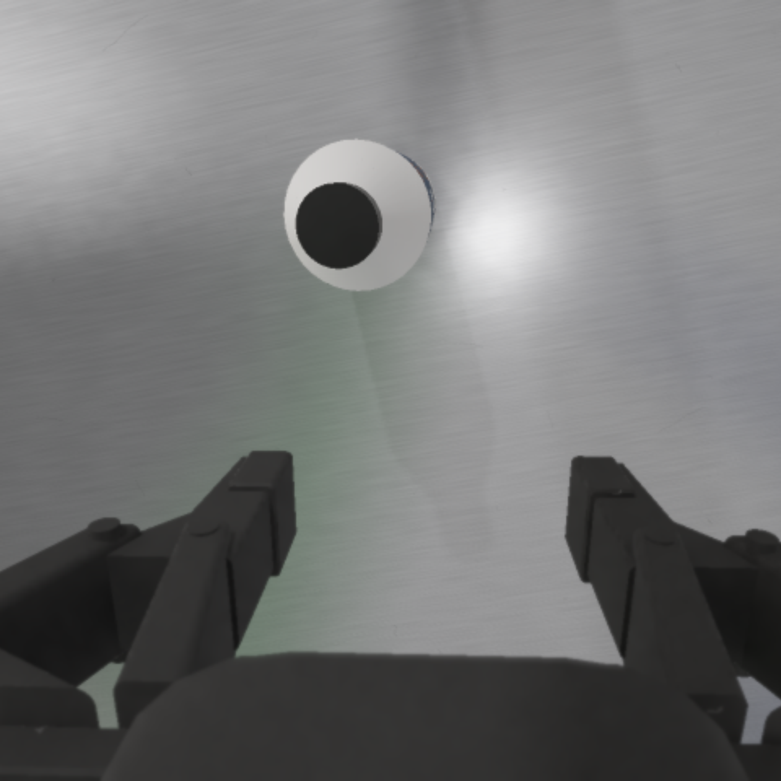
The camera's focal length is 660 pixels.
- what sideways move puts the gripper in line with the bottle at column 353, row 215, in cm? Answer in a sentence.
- To be in line with the bottle at column 353, row 215, the fingertips should slide 2.8 centimetres left.
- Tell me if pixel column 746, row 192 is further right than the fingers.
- Yes
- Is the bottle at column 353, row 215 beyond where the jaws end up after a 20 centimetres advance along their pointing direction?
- No
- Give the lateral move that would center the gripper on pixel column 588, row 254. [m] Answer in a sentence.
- The arm's lateral step to align the jaws with pixel column 588, row 254 is 0.095 metres right.
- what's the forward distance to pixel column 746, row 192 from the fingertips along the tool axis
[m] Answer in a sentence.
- In the pointing direction, the distance still to close between the jaws and pixel column 746, row 192 is 0.287 metres.
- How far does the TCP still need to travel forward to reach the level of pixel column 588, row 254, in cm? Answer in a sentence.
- To be level with pixel column 588, row 254, the gripper must still advance 28.9 centimetres.
